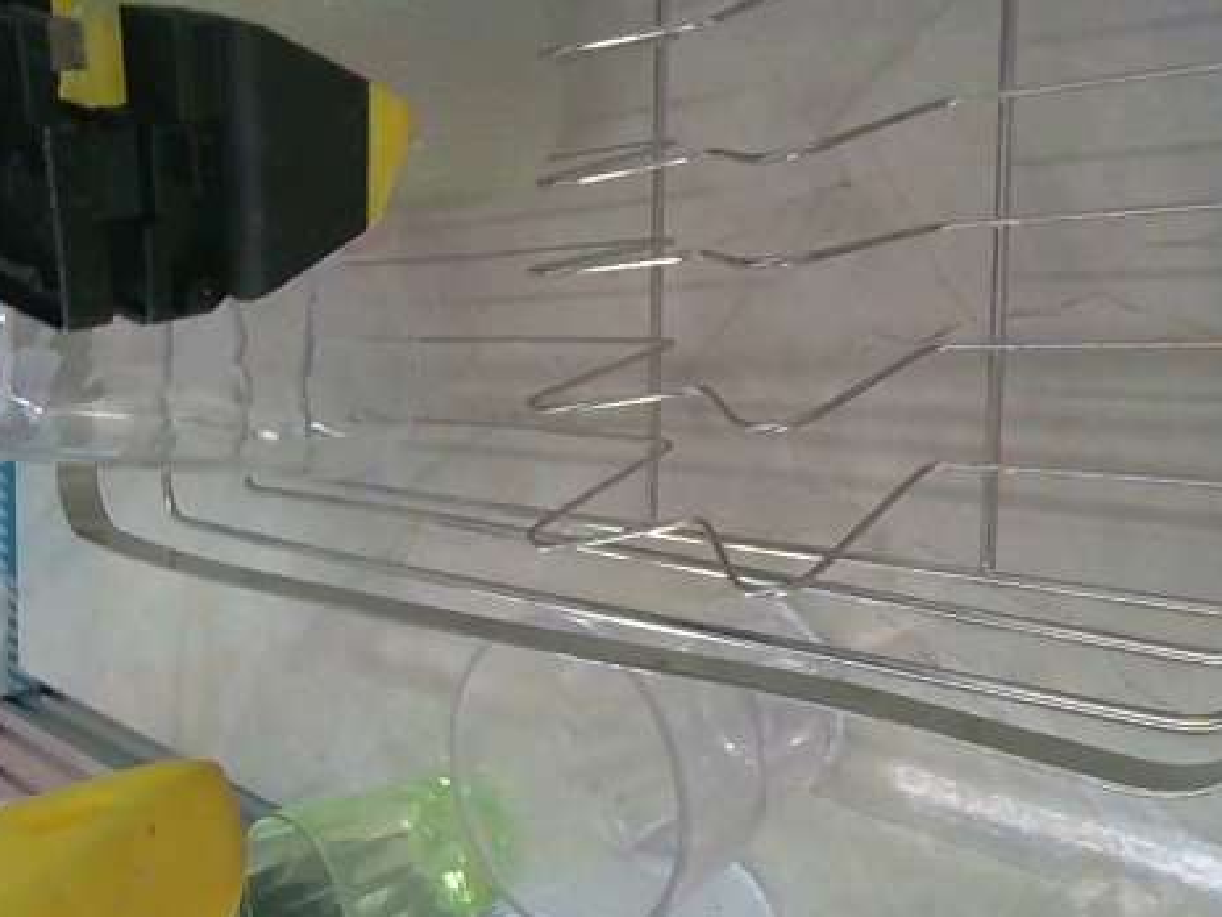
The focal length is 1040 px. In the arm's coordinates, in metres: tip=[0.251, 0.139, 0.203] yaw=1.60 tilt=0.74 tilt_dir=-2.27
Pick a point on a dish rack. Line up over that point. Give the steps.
Dish rack: pixel (907, 306)
Going straight down, the gripper lands at: (1195, 568)
Error right in the image ≈ -0.076 m
Error up in the image ≈ 0.070 m
Image right, in the arm's axes = (cos(yaw), sin(yaw)) = (cos(1.60), sin(1.60)) = (-0.029, 1.000)
Image up, in the arm's axes = (-sin(yaw), cos(yaw)) = (-1.000, -0.029)
Move = error right * image right + error up * image up = -0.076 * (-0.029, 1.000) + 0.070 * (-1.000, -0.029) = (-0.068, -0.078) m
Goal = tip + move = (0.251, 0.139) + (-0.068, -0.078) = (0.183, 0.061) m
Distance to move = sqrt((-0.068)^2 + (-0.078)^2) = 0.103 m
Lined up before moving (within 0.02 m)? 0.103 >= 0.02, so no
